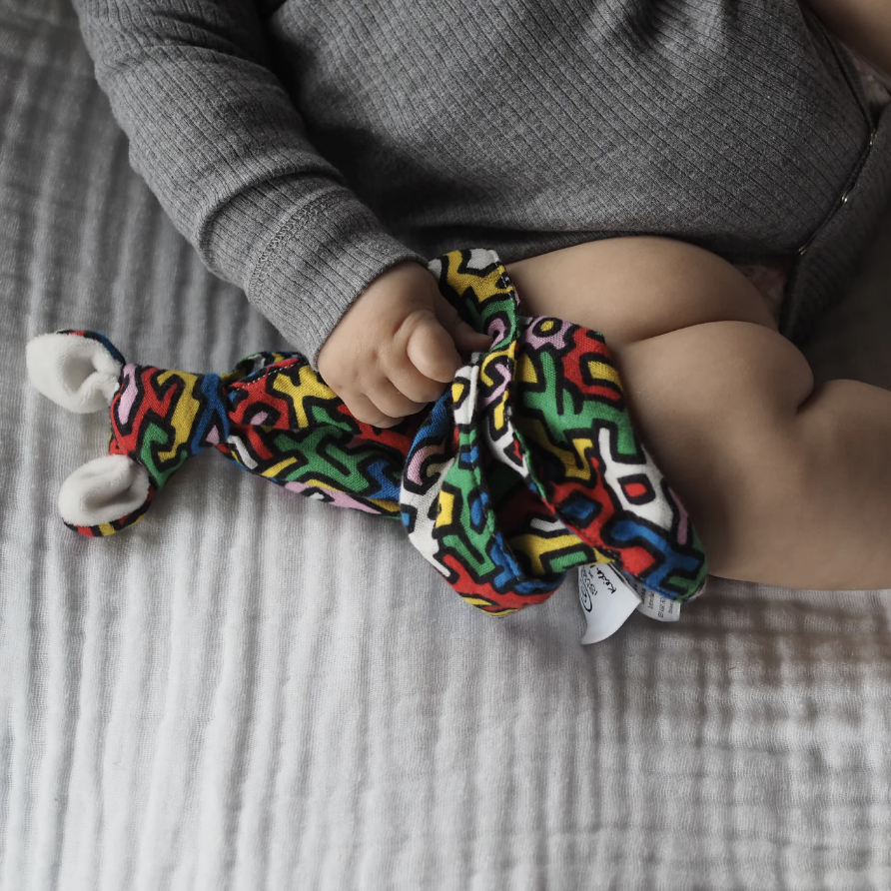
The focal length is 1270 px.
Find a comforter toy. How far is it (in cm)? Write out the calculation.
Location: (432, 468)
Edge pixels: (32, 379), (666, 483)
Apparent size = √((666 − 32)² + (483 − 379)²) = 642 px
Physical size ≈ 22.0 cm
Depth = focal length × physical size / apparent size = 1270 × 22.0 / 642 = 43.5 cm
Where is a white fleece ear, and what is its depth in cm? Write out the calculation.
Location: (73, 372)
Edge pixels: (27, 348), (114, 393)
Apparent size = √((114 − 27)² + (393 − 348)²) = 98 px
Physical size ≈ 3.7 cm
Depth = focal length × physical size / apparent size = 1270 × 3.7 / 98 = 47.9 cm
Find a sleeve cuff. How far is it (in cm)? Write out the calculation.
Location: (320, 267)
Edge pixels: (270, 321), (370, 211)
Apparent size = √((370 − 270)² + (321 − 211)²) = 149 px
Physical size ≈ 5.3 cm
Depth = focal length × physical size / apparent size = 1270 × 5.3 / 149 = 45.2 cm
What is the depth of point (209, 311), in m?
0.53
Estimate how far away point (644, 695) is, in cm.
45.5
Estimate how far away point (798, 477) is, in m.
0.41
